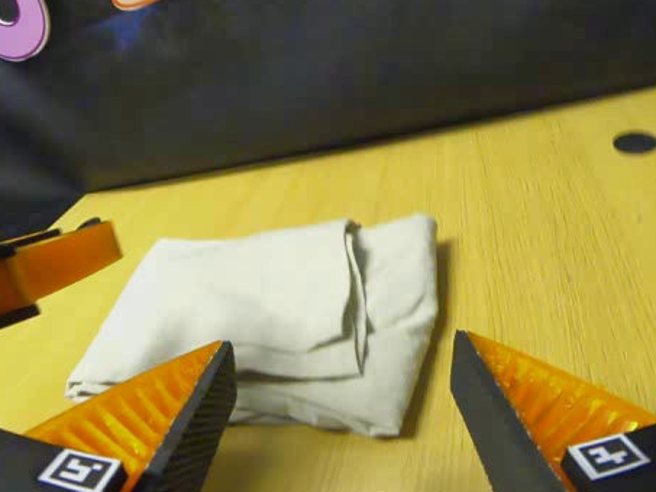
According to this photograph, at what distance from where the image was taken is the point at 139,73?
1.995 feet

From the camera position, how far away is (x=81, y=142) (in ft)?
2.365

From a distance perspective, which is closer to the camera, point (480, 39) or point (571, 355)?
point (571, 355)

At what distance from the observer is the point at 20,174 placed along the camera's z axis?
2.617 ft

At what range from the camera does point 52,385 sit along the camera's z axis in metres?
0.455

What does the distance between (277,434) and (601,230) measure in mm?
352

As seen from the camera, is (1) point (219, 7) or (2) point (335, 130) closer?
(1) point (219, 7)

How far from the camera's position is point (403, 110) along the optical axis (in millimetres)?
607

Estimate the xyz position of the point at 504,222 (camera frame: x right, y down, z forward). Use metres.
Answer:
(0.182, -0.023, 0.456)

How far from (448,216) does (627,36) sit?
0.367 meters

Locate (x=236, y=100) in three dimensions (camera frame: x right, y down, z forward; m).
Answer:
(-0.135, -0.236, 0.635)

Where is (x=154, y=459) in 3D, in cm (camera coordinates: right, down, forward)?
(-3.9, 5.9, 9.3)

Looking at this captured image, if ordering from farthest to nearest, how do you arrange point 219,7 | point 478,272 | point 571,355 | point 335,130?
point 335,130 → point 219,7 → point 478,272 → point 571,355

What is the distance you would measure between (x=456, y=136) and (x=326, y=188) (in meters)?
0.199

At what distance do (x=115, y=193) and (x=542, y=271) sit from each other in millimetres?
768

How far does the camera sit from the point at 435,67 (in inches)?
21.21

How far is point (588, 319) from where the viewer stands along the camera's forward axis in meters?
0.333

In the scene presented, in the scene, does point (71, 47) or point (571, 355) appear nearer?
point (571, 355)

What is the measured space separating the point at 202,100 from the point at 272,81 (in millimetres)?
120

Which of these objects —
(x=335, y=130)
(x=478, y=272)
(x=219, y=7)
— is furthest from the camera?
(x=335, y=130)

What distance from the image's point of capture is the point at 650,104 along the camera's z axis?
49.4 centimetres

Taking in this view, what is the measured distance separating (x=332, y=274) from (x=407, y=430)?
0.538 ft

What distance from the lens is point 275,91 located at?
613mm
